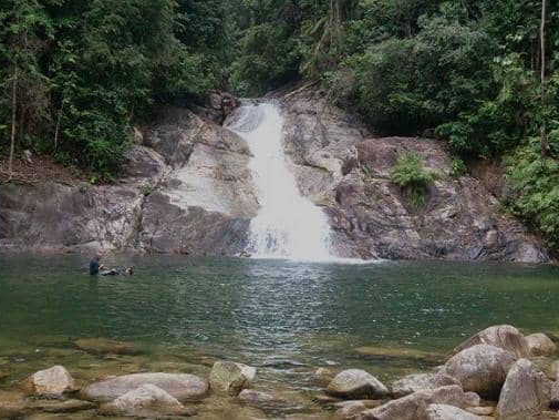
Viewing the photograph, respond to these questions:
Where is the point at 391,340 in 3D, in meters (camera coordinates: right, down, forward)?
(1.91, 2.23, 10.83)

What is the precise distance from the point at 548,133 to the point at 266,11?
24739 mm

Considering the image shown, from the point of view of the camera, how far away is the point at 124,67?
99.7 ft

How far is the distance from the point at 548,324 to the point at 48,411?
9.71 metres

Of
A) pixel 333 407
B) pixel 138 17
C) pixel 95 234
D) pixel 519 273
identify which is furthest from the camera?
pixel 138 17

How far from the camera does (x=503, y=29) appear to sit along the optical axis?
1283 inches

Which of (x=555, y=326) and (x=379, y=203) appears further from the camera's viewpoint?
(x=379, y=203)

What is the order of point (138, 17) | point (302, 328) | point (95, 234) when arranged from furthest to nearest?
point (138, 17) → point (95, 234) → point (302, 328)

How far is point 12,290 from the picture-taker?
49.1 ft

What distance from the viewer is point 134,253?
2588 centimetres

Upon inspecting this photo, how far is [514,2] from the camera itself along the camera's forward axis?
32.6m

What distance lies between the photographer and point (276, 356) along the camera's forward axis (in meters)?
9.57

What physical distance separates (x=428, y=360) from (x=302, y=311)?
13.8 feet

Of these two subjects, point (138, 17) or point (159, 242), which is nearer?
point (159, 242)

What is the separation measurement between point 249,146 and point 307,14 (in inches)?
556

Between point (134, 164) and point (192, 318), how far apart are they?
19546mm

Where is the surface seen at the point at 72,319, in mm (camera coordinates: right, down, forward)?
(-3944, 2088, 11882)

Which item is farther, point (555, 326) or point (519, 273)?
point (519, 273)

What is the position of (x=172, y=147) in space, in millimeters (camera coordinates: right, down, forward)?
(-5670, -3272, 33067)

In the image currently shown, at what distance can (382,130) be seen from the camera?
3609cm

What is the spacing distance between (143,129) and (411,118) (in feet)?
47.8

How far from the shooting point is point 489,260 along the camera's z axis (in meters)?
25.8

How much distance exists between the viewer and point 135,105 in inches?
1320
